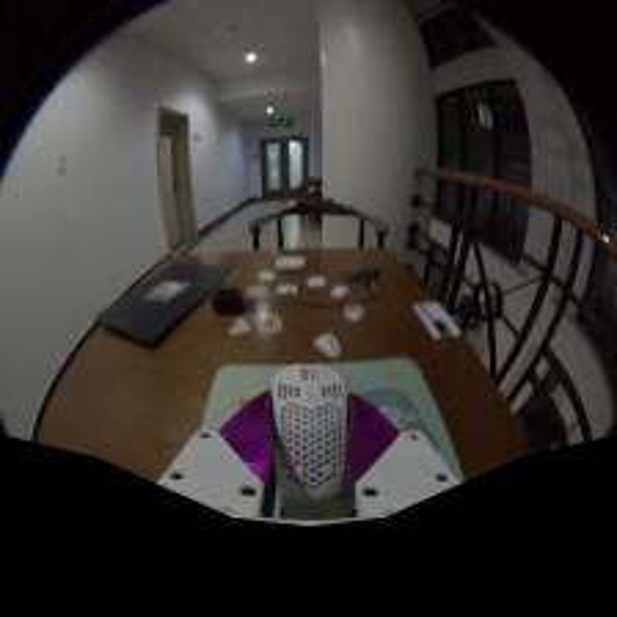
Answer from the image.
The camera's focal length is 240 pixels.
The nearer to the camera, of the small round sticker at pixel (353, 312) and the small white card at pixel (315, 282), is the small round sticker.
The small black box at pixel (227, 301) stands 32 millimeters high.
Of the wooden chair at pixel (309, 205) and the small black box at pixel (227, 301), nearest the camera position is the small black box.
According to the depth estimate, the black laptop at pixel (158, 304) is 413 millimeters from the camera.
